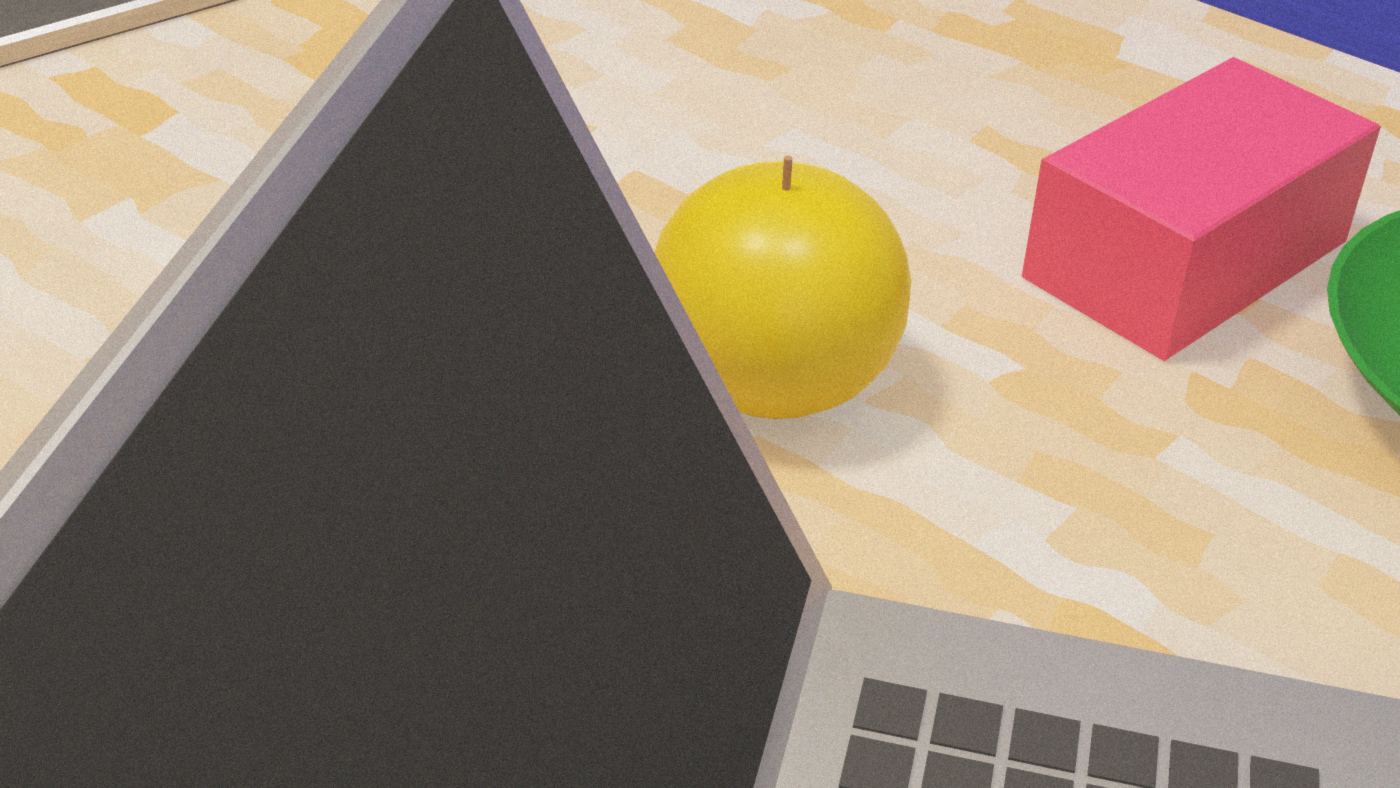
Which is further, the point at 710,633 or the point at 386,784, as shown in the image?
the point at 710,633

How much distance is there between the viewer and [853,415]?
0.563 m

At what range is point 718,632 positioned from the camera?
42.7cm

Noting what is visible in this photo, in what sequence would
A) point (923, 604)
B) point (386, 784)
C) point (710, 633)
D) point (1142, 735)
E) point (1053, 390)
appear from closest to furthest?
point (386, 784)
point (710, 633)
point (1142, 735)
point (923, 604)
point (1053, 390)

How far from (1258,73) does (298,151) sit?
41.1 centimetres

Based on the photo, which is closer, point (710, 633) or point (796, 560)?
point (710, 633)

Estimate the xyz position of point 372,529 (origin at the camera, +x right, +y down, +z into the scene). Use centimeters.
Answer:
(-5.6, 2.3, 31.9)

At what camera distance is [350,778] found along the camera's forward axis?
0.989ft

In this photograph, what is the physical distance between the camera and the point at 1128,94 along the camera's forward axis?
71.5 cm

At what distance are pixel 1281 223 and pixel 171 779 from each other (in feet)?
1.425

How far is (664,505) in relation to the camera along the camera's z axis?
416 millimetres

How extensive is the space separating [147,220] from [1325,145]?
39.2cm

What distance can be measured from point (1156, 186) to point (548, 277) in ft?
0.848

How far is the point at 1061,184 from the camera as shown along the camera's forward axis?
58.7 centimetres

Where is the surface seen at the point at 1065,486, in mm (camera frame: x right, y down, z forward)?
(106, 27, 541)

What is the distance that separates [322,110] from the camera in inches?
13.04

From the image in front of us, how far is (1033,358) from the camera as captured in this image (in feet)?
1.925
